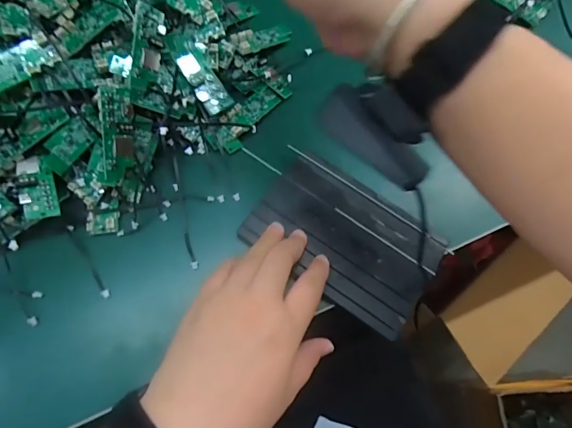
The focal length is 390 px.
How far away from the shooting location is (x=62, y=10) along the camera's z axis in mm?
304

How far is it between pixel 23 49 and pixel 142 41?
8.4 centimetres

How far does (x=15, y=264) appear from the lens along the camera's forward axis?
0.967 feet

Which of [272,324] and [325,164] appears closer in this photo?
[272,324]

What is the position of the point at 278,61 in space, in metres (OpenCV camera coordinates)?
(-0.007, -0.150, 0.388)

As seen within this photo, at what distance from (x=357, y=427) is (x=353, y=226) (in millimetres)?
201

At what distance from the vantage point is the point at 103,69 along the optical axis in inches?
12.31

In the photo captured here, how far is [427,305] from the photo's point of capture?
0.689 m

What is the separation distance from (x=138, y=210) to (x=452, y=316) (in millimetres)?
571

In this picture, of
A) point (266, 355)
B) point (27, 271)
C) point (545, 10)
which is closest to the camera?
point (266, 355)

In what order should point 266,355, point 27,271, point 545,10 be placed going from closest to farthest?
point 266,355, point 27,271, point 545,10

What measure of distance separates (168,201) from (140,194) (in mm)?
22

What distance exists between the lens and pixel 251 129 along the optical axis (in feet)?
1.174

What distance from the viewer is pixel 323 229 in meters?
0.327

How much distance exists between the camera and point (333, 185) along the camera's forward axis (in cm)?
33.9

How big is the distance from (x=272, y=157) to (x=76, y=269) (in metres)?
0.181

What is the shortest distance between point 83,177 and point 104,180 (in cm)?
2.2

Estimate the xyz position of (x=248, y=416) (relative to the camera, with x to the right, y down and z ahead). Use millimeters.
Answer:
(-21, 114, 223)

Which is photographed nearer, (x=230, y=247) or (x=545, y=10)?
(x=230, y=247)

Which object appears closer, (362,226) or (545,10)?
(362,226)

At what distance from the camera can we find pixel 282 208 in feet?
1.086

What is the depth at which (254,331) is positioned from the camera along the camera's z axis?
0.231 metres

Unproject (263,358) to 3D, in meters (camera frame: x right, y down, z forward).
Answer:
(-0.013, 0.084, 0.228)
